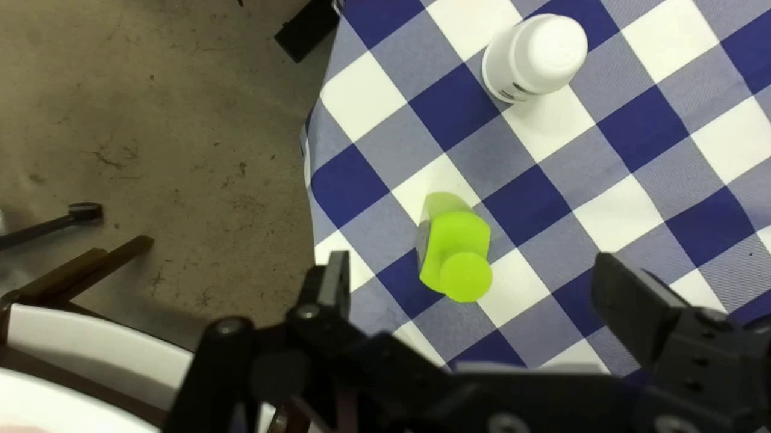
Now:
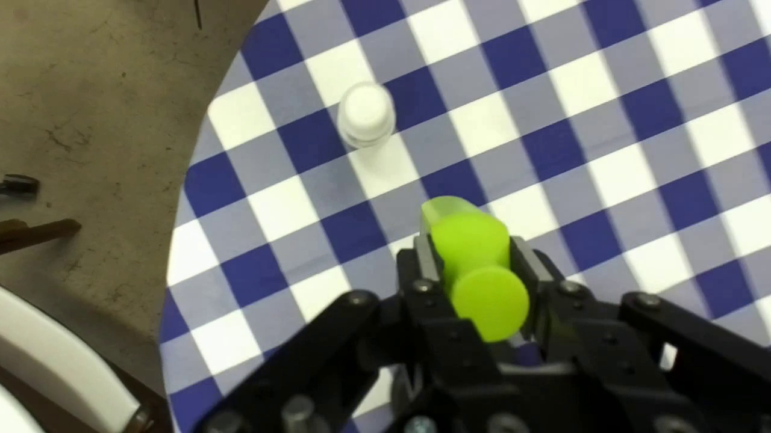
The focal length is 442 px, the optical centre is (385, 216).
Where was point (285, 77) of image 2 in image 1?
[406, 35]
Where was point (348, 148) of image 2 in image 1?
[501, 106]
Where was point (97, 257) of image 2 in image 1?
[176, 266]
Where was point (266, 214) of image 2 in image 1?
[416, 208]
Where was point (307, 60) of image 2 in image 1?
[429, 7]
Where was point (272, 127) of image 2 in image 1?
[403, 102]
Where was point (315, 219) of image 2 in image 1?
[476, 201]
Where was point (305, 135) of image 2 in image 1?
[444, 101]
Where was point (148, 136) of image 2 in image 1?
[193, 135]
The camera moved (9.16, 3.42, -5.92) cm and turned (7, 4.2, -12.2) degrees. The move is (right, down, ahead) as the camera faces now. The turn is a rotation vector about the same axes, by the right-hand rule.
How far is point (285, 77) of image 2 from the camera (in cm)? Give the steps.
In image 1: (406, 35)
Lens distortion: small
With the camera's turn undone = (406, 35) rotated by (-7, -4.2, 12.2) degrees = (404, 100)
Disparity in x = 404 - 285 = 119 px
Pixels from centre = 404 - 385 = 19 px
Depth = (focal length * move right - pixels from centre * move ahead) / disparity = (442 * 9.16 - 19 * (-5.92)) / 119 = (4048.72 - (-112.48)) / 119 = 4161.2 / 119 = 35.0 cm
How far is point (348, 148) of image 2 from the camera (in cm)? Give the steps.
In image 1: (501, 106)
Lens distortion: small
With the camera's turn undone = (501, 106) rotated by (-7, -4.2, 12.2) degrees = (479, 185)
Disparity in x = 479 - 348 = 131 px
Pixels from centre = 479 - 385 = 94 px
Depth = (focal length * move right - pixels from centre * move ahead) / disparity = (442 * 9.16 - 94 * (-5.92)) / 131 = (4048.72 - (-556.48)) / 131 = 4605.2 / 131 = 35.2 cm
